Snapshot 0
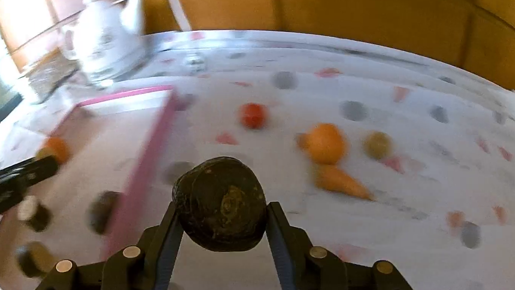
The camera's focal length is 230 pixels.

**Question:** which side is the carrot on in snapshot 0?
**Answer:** Right

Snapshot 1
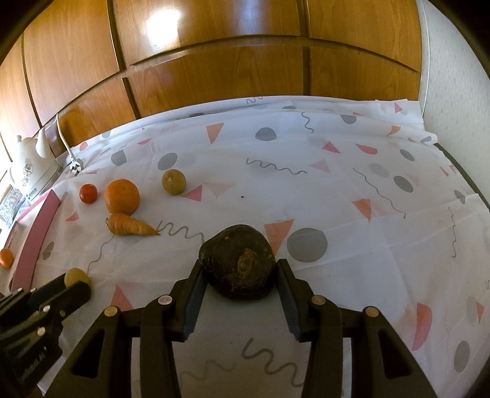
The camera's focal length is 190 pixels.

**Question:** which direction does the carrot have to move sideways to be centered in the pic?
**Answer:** Right

